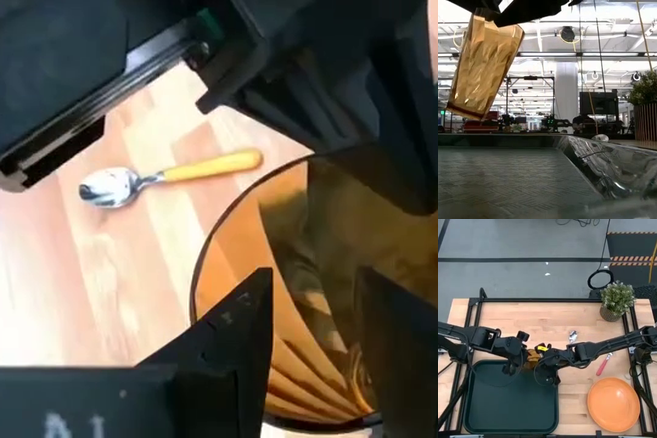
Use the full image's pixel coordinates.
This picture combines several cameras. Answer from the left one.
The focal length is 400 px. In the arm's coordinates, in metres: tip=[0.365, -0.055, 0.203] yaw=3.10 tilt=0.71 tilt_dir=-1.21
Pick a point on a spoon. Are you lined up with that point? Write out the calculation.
Spoon: pixel (168, 179)
Spot straight below the gripper: (380, 323)
Error right in the picture ≈ -0.190 m
Error up in the picture ≈ 0.139 m
Picture right, in the arm's axes = (cos(yaw), sin(yaw)) = (cos(3.10), sin(3.10)) = (-0.999, 0.042)
Picture up, in the arm's axes = (-sin(yaw), cos(yaw)) = (-0.042, -0.999)
Move = error right * picture right + error up * picture up = -0.190 * (-0.999, 0.042) + 0.139 * (-0.042, -0.999) = (0.184, -0.147) m
New position = tip + move = (0.365, -0.055) + (0.184, -0.147) = (0.549, -0.202) m
Length of the move = sqrt(0.184^2 + (-0.147)^2) = 0.236 m
Lined up (within 0.02 m)? 0.236 >= 0.02, so no
